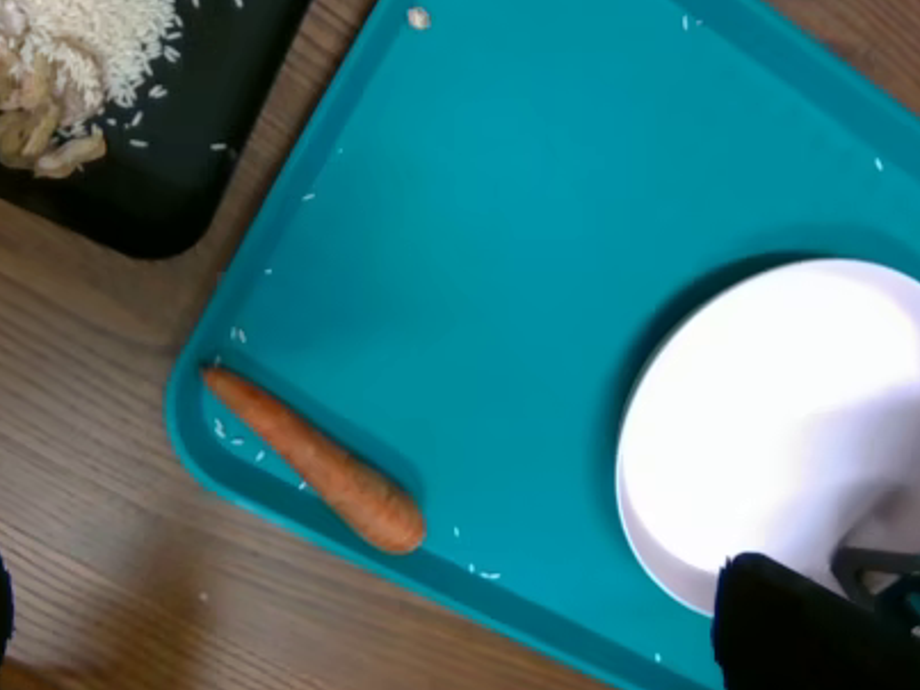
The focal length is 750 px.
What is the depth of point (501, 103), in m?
0.320
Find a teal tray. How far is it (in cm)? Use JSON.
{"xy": [599, 147], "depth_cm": 32.8}
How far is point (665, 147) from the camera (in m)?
0.331
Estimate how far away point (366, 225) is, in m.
0.327
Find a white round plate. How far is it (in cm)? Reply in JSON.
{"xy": [802, 442], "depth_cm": 37.0}
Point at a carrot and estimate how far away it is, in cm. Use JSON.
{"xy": [375, 508], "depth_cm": 33.4}
